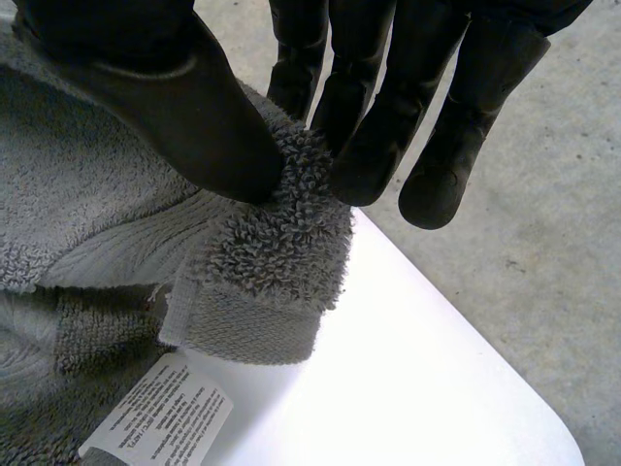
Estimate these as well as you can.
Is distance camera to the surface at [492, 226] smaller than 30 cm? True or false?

false

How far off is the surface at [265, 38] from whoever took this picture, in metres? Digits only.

0.648

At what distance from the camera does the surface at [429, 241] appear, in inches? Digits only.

23.2

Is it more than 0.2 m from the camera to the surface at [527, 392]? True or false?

true

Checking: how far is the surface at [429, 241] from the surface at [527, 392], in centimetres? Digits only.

24.9

